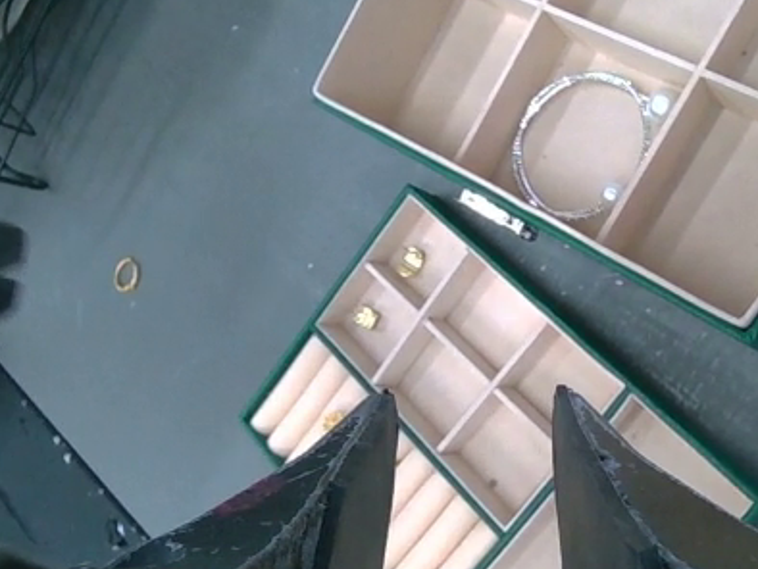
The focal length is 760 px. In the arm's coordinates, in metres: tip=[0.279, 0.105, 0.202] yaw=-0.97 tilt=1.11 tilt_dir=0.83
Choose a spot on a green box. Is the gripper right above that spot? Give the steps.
Green box: at (460, 325)
Spot straight below the gripper: (658, 428)
Gap right in the image ~ -0.098 m
Gap up in the image ~ 0.050 m
Image right, in the arm's axes = (cos(yaw), sin(yaw)) = (cos(-0.97), sin(-0.97)) = (0.565, -0.825)
Image up, in the arm's axes = (-sin(yaw), cos(yaw)) = (0.825, 0.565)
Move = gap right * image right + gap up * image up = -0.098 * (0.565, -0.825) + 0.050 * (0.825, 0.565) = (-0.014, 0.109) m
New position = tip + move = (0.279, 0.105) + (-0.014, 0.109) = (0.265, 0.214) m
Distance to move = sqrt((-0.014)**2 + 0.109**2) = 0.110 m
Lined up (within 0.02 m)? 0.110 >= 0.02, so no
